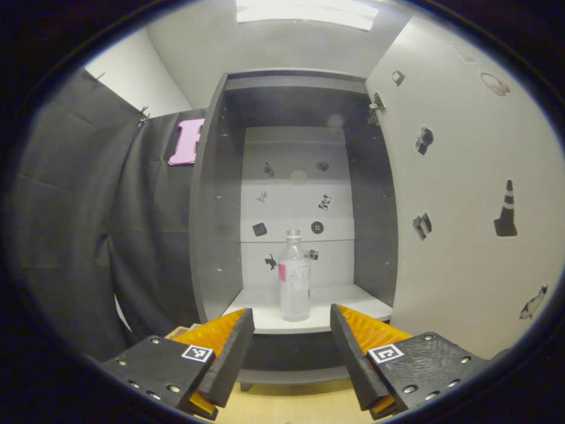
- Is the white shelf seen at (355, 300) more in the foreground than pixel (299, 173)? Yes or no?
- yes
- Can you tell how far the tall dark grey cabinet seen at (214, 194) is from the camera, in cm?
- about 36.5 cm
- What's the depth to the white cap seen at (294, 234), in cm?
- about 34.8 cm
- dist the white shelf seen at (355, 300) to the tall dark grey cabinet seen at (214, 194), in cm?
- about 43.0 cm
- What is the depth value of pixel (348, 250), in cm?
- about 55.6 cm
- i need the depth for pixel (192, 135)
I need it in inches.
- about 34.9 in
